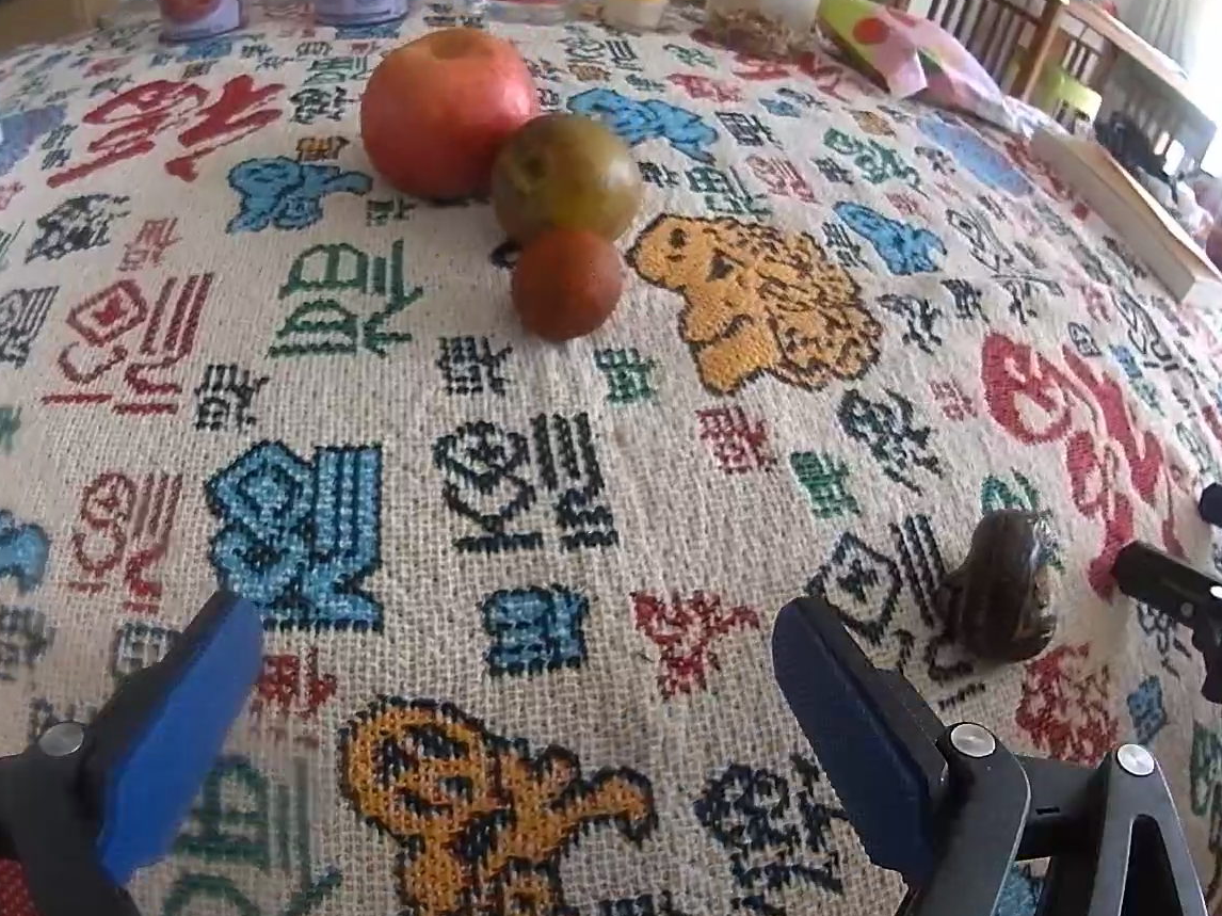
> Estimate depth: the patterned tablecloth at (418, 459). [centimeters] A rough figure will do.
around 16 centimeters
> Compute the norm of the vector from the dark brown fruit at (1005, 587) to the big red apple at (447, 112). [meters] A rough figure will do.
around 0.21 meters
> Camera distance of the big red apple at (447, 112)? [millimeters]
around 198 millimeters
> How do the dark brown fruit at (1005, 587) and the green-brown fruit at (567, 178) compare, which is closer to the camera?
the dark brown fruit
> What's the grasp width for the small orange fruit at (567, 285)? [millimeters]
around 29 millimeters
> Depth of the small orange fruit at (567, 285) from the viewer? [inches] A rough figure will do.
around 7 inches
